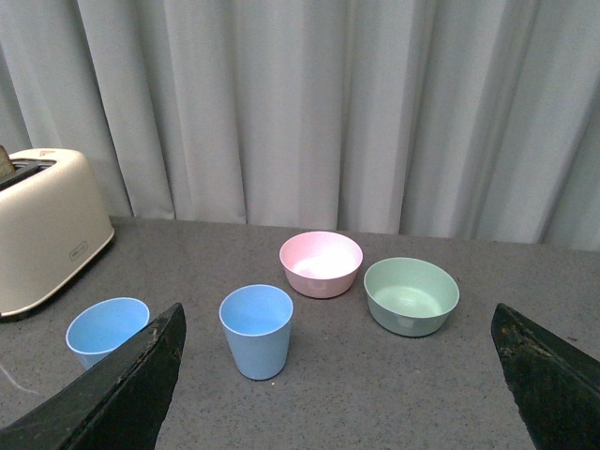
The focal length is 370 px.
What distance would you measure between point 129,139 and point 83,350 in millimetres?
378

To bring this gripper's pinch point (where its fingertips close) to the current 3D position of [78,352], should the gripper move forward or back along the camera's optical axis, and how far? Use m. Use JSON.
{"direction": "forward", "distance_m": 0.233}

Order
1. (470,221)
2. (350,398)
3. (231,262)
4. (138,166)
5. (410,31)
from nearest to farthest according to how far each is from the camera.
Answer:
(350,398)
(410,31)
(231,262)
(138,166)
(470,221)

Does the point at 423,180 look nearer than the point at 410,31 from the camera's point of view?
No

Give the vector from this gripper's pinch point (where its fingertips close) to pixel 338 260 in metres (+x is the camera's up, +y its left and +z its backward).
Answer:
(-0.026, -0.052, -0.486)

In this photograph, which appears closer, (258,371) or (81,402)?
(81,402)

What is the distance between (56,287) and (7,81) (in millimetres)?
374

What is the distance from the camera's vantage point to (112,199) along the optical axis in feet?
2.320

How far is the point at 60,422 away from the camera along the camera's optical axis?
0.060 m

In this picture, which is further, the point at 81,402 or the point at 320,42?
the point at 320,42

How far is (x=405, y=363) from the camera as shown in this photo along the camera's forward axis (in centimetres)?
42.9

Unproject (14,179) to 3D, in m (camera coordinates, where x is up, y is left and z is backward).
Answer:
(0.066, 0.379, -0.490)

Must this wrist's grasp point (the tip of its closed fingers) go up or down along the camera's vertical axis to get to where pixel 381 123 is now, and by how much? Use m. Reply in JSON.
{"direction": "up", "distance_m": 0.190}

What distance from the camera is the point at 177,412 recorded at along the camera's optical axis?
37.8cm

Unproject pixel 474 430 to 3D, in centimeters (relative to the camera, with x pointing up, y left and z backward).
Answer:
(-19.6, -16.9, -35.9)

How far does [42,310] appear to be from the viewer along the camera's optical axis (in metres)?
0.511

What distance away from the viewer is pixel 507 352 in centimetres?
9.2

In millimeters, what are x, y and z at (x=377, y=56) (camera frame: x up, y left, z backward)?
(254, -113, -546)

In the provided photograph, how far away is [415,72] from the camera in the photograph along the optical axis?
0.547 meters

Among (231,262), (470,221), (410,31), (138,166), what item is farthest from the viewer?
(470,221)

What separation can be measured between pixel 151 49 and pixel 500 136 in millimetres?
580

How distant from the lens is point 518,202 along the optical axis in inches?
25.46

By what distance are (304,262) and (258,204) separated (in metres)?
0.167

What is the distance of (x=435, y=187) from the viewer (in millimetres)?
660

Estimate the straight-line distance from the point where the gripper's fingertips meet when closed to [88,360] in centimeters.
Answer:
33.0

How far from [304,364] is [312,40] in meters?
0.434

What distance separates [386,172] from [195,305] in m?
0.369
